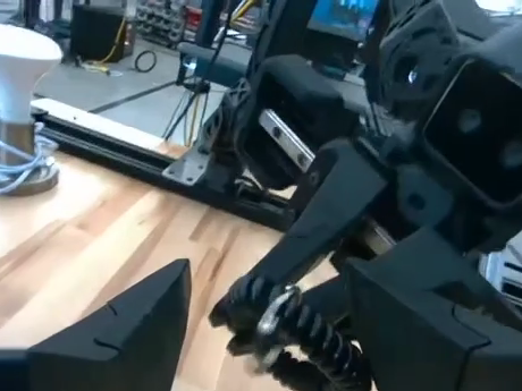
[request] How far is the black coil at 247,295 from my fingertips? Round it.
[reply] Approx. 1 centimetre
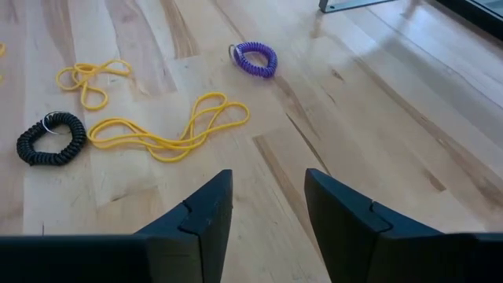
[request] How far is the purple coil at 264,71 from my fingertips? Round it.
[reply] Approx. 18 centimetres
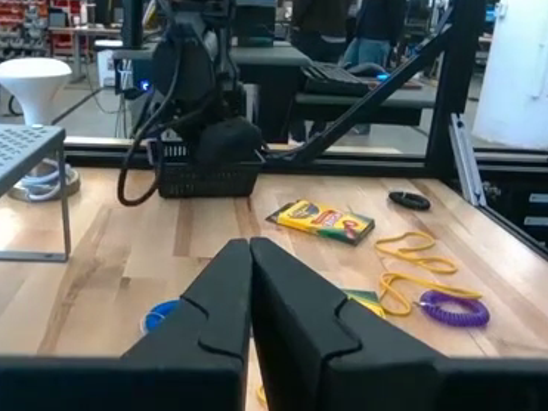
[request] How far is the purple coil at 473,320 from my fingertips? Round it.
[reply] Approx. 38 centimetres
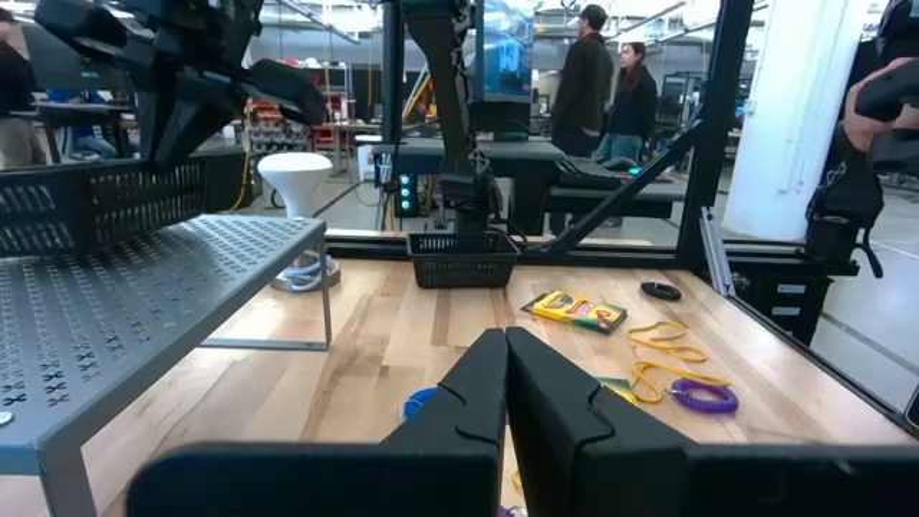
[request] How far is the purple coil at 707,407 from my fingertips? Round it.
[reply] Approx. 37 centimetres
